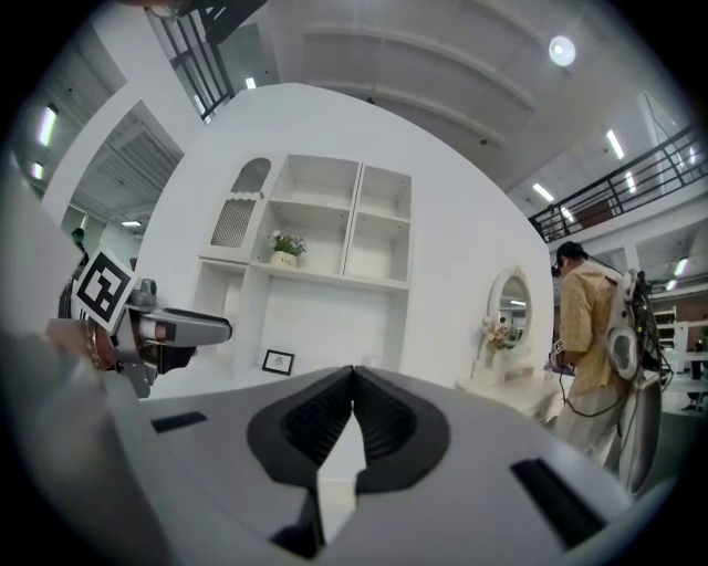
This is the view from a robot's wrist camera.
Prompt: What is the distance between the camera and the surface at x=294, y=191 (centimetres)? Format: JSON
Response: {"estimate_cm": 94.8}

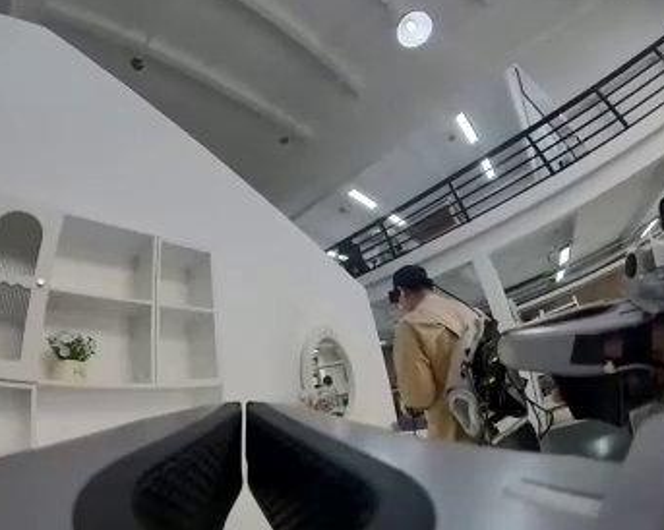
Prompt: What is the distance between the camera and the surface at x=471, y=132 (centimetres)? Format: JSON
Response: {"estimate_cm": 617.5}

